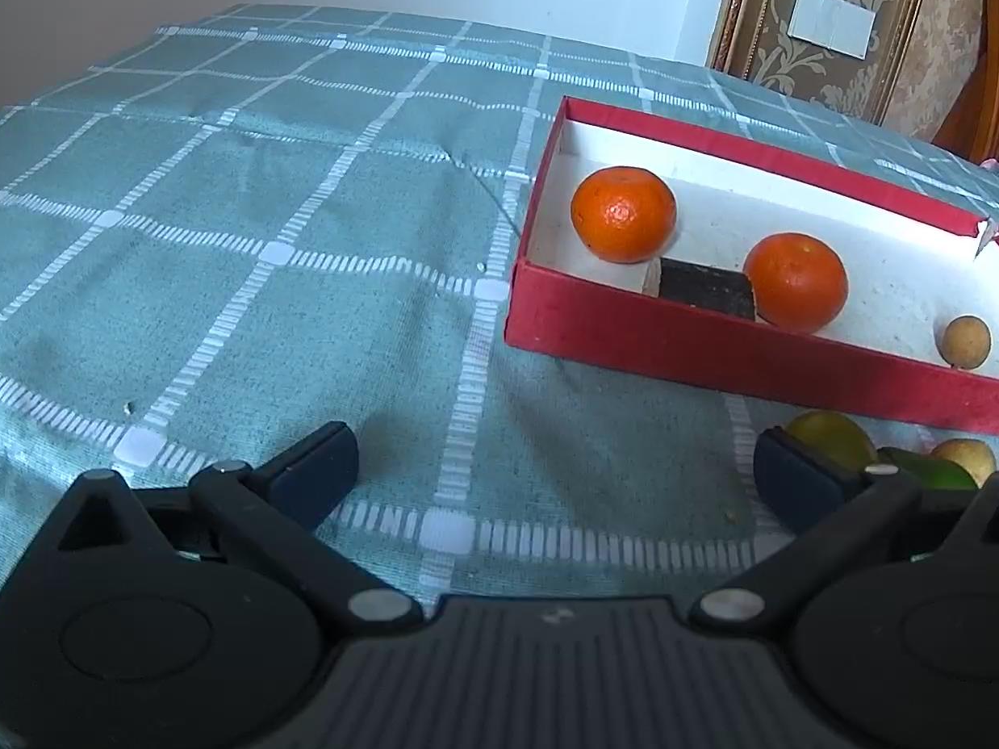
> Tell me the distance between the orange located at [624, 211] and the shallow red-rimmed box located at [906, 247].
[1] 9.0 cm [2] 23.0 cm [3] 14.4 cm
[2]
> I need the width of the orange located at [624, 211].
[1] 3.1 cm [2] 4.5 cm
[2]
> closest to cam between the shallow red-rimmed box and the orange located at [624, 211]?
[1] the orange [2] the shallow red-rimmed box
[1]
